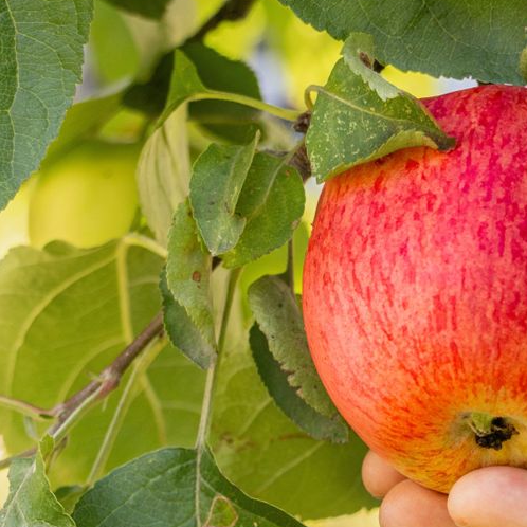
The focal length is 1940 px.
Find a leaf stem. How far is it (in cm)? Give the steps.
Pixel: (214, 365)
Endpoints: (198, 444), (235, 270)
Size in the image = √((235 − 198)² + (444 − 270)²) = 178 px
Real size ≈ 3.7 cm
Distance from the camera = focal length × real size / size in the image = 1940 × 3.7 / 178 = 40.3 cm
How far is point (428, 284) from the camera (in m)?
0.362
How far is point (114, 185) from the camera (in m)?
0.499
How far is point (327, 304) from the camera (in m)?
0.378
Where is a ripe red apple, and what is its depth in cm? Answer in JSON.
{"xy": [488, 288], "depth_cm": 35.8}
